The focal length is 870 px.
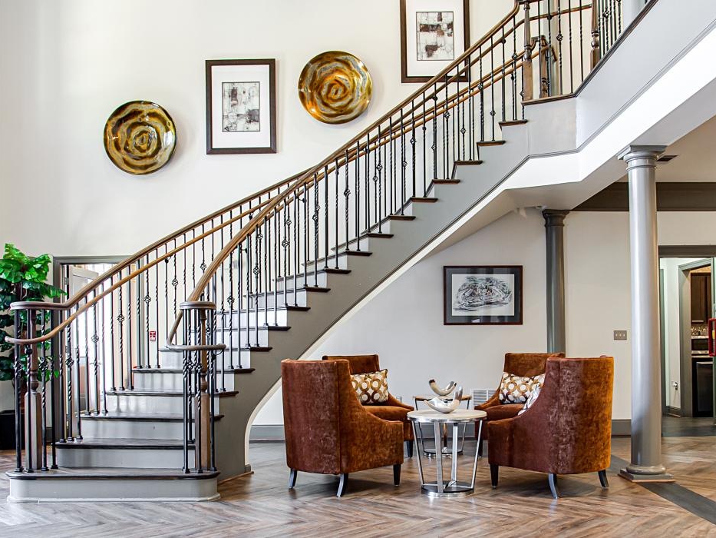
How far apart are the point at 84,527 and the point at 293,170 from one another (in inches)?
197

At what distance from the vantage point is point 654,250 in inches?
243

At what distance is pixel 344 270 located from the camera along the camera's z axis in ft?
23.4

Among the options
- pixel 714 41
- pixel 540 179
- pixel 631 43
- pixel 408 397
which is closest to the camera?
pixel 714 41

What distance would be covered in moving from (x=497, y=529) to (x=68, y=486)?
114 inches

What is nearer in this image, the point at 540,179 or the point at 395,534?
the point at 395,534

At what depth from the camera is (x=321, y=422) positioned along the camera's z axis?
5.97 metres

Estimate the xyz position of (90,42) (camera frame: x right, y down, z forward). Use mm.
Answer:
(-2831, -2416, 9677)

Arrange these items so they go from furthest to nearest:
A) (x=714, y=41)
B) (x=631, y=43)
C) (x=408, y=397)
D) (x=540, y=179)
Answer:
(x=408, y=397)
(x=540, y=179)
(x=631, y=43)
(x=714, y=41)

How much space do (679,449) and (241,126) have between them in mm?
5491

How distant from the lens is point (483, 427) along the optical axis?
685 centimetres

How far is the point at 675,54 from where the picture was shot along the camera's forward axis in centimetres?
457

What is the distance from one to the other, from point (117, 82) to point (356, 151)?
360 centimetres

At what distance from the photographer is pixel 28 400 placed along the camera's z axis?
5.99 m

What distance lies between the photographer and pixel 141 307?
8.16 meters

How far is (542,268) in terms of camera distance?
902 cm

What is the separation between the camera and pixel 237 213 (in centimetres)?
948

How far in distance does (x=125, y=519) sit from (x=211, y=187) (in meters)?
4.70

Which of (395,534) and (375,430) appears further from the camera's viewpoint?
(375,430)

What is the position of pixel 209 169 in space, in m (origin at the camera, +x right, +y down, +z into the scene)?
(-1.56, -1.05, 9.47)

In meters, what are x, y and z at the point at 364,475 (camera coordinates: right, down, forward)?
(0.05, 1.59, 6.79)

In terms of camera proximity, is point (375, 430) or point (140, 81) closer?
point (375, 430)

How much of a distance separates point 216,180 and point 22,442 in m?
3.17
